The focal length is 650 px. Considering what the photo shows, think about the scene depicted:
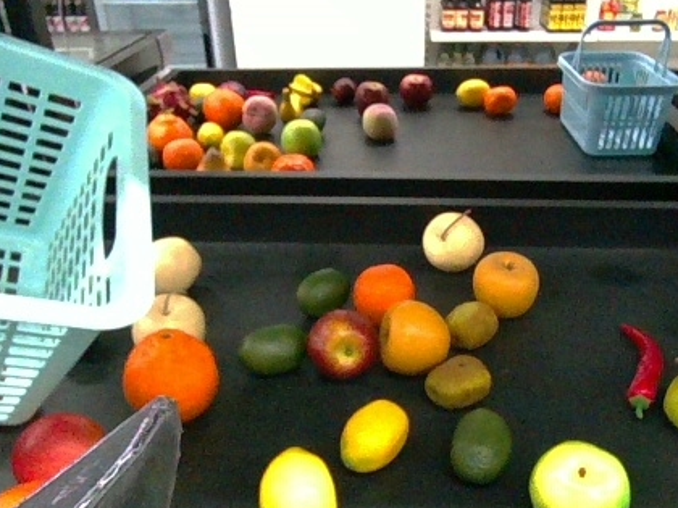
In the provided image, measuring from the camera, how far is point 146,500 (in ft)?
0.29

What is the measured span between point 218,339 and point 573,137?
3.512 ft

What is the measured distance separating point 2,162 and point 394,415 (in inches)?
18.88

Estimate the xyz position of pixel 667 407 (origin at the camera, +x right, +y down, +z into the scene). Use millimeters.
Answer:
(346, 162, 647)

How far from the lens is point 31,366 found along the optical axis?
53.7cm

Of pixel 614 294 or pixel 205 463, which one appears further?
pixel 614 294

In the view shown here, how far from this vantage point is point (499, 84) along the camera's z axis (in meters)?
1.95

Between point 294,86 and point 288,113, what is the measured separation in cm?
31.1

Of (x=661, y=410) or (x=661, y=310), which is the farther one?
(x=661, y=310)

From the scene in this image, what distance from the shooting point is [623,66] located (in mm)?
1541

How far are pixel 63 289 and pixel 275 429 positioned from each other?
259 mm

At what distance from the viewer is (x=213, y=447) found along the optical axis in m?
0.66

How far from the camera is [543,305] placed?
0.84 metres

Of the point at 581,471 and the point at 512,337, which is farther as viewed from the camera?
the point at 512,337

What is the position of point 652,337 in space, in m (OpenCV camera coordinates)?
(0.392, 0.105, 0.772)

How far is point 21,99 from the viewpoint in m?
0.65

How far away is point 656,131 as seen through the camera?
1369 millimetres

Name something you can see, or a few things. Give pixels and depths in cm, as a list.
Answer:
- green apple (578,491): 51.9 cm
- red chili (643,366): 70.2 cm
